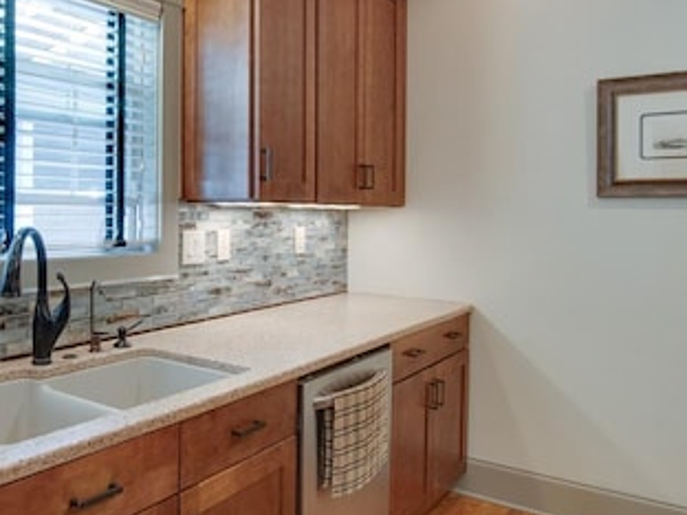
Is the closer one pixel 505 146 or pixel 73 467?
pixel 73 467

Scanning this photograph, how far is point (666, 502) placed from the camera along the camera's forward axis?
9.81 feet

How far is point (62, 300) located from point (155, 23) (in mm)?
1058

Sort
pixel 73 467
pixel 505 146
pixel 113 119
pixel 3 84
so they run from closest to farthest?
pixel 73 467
pixel 3 84
pixel 113 119
pixel 505 146

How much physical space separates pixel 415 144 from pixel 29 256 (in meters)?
2.06

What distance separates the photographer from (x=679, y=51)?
2.86 metres

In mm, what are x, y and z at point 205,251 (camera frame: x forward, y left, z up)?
(2499, 544, 23)

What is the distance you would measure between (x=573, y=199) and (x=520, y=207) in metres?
0.21

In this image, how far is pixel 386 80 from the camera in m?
3.14

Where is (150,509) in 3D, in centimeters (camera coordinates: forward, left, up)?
(138, 42, -54)

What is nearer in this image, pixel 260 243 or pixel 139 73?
pixel 139 73

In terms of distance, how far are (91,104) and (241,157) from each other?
1.77ft

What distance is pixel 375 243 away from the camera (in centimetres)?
347

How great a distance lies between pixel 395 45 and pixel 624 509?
7.34 ft

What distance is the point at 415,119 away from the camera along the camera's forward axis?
3336mm

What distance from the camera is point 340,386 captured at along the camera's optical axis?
208 cm

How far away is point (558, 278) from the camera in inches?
122

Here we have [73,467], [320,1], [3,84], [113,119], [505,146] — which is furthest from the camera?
[505,146]

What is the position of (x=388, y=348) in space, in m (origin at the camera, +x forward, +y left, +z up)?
(2.39, -0.14, -0.31)

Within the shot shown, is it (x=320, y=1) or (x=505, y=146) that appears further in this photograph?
(x=505, y=146)

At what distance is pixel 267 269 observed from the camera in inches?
114

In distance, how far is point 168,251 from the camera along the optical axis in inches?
90.3

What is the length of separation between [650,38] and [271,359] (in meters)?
2.09
